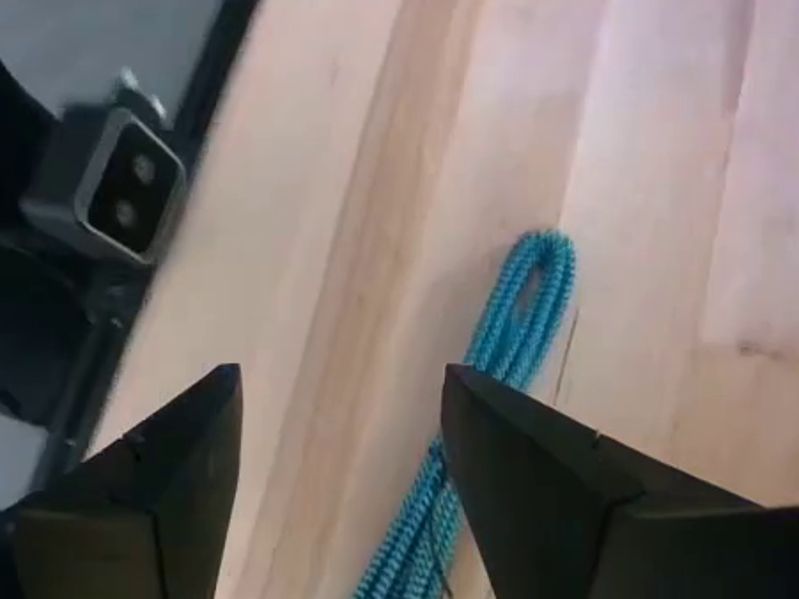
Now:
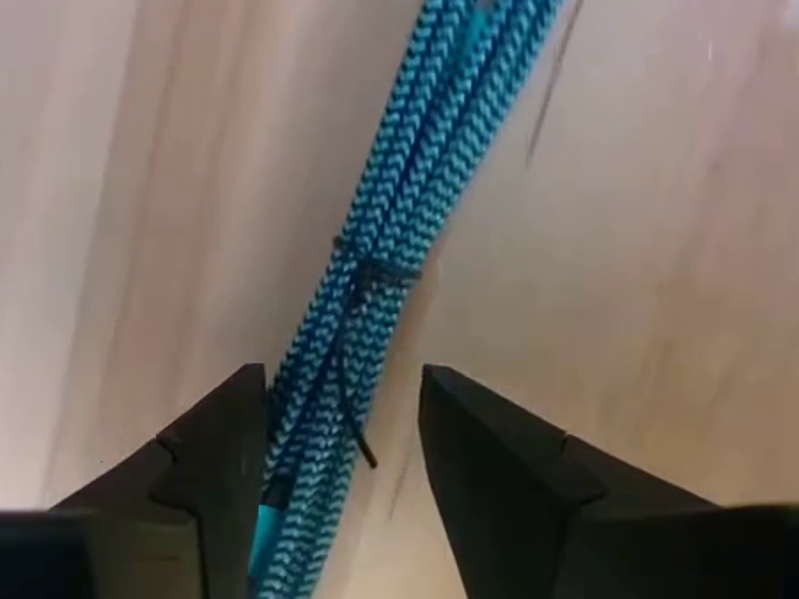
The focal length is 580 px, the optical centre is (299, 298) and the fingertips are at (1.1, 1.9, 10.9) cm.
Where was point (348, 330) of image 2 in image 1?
[435, 506]
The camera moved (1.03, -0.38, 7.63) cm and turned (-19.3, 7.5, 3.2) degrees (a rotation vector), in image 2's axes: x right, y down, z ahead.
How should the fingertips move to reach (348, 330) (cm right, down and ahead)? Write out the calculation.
Same point in image 1: (435, 506)
Lens distortion: small, but the shift is too small to rely on once the turn is undone
Estimated depth ≈ 10.5 cm
Right of the camera = (x - centre x) × depth / focal length = (348 - 299) × 10.5 / 580 = 0.9 cm
Down from the camera = (y - centre y) × depth / focal length = (330 - 298) × 10.5 / 580 = 0.6 cm
From the fingertips = (right, down, depth) - fingertips = (0.9, 0.6, 10.5) - (1.1, 1.9, 10.9) = (-0.2, -1.3, -0.4) cm
Between the fingers? maybe
